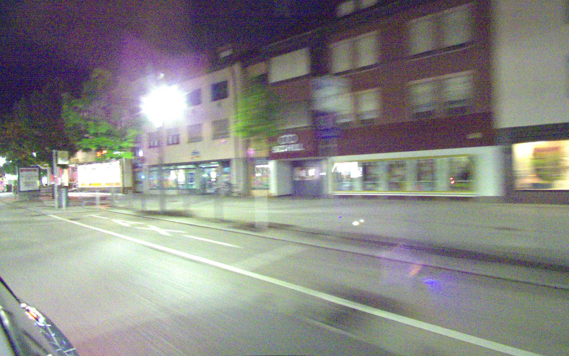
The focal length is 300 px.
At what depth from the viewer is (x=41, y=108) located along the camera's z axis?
22.8 metres

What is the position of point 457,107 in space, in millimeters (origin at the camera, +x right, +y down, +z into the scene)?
(8055, -3079, 13445)

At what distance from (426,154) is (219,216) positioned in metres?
10.0

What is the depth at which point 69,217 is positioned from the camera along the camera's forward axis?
1259 cm

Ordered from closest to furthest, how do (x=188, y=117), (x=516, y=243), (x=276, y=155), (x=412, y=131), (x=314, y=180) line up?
1. (x=516, y=243)
2. (x=412, y=131)
3. (x=276, y=155)
4. (x=314, y=180)
5. (x=188, y=117)

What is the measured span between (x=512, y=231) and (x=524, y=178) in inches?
256

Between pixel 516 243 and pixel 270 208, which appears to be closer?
pixel 516 243

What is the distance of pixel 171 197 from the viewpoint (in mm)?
23749

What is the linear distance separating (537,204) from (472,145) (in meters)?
3.23

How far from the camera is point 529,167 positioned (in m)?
12.5

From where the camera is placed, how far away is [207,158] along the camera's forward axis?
74.1 feet

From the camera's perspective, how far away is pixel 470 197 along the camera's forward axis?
43.1 feet

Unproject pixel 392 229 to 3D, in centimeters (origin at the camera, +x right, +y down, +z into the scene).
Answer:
(301, 138, 794)

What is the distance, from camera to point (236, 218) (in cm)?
1080

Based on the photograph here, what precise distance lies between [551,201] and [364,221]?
26.9ft

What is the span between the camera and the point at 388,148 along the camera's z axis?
1497 centimetres

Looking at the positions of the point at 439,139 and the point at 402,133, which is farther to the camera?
the point at 402,133

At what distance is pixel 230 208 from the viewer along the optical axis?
1452 cm

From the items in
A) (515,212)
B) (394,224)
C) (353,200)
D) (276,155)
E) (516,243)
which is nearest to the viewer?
(516,243)

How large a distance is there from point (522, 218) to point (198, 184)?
21495mm

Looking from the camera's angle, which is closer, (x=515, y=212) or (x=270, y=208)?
(x=515, y=212)

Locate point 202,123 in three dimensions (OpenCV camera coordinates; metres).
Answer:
(-5.98, -3.97, 22.78)

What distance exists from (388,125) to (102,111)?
47.7ft
